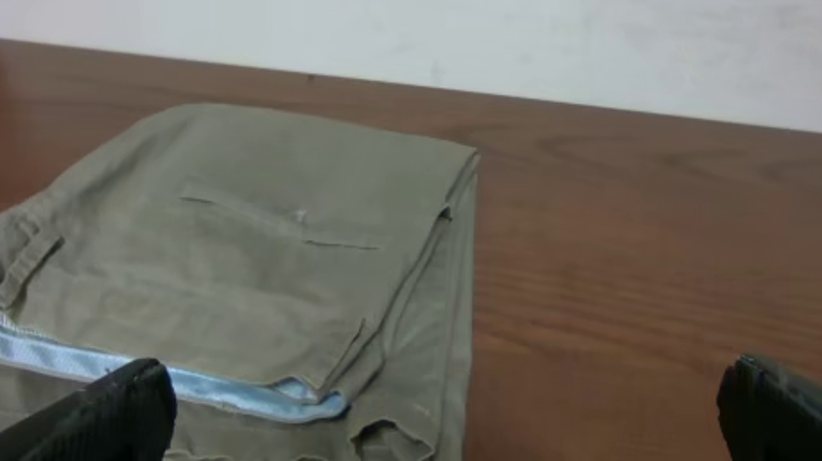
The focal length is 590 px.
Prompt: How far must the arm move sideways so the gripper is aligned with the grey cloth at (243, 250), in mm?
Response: Left 115 mm

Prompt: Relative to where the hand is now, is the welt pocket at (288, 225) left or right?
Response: Left

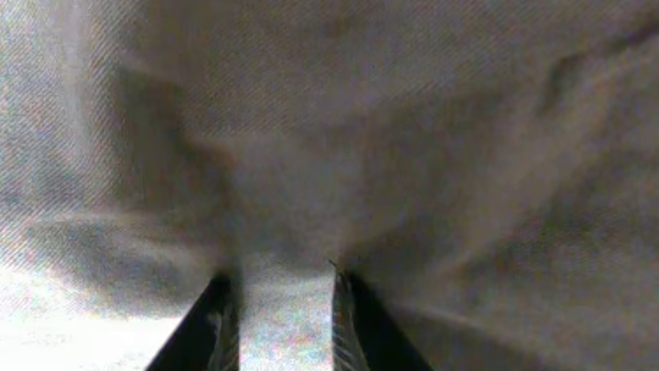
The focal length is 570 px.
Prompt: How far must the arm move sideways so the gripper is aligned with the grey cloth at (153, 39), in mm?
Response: Left 19 mm

